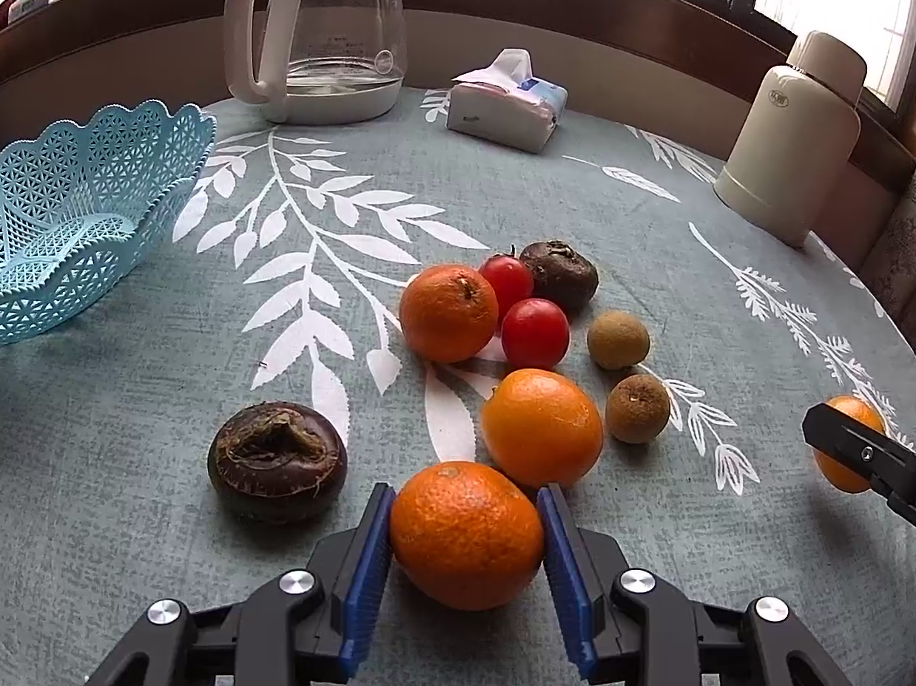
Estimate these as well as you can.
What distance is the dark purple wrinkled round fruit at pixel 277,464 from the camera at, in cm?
11.8
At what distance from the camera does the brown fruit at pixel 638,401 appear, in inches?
6.4
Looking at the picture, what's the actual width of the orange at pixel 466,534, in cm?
3.8
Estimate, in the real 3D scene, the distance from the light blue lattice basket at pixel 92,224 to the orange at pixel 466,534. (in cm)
28.3
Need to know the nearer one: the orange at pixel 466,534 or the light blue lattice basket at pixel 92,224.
orange
